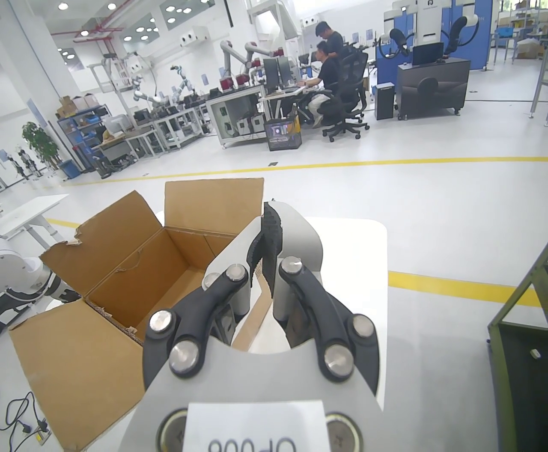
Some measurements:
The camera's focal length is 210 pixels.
Query: I'd like the distance from the camera to the point at <330, 12>.
Result: I'd estimate 161.0 in.
Query: What's the spatial distance between the point at <151, 218> and the point at <435, 200>?
Result: Estimated: 71.6 in.
Query: If you measured from the camera, would the point at <387, 85> or the point at <294, 229> be closer?
Result: The nearer one is the point at <294, 229>.
Query: how far away is the point at <151, 218> from the camera in this shot
Result: The point at <151, 218> sits about 20.0 in away.
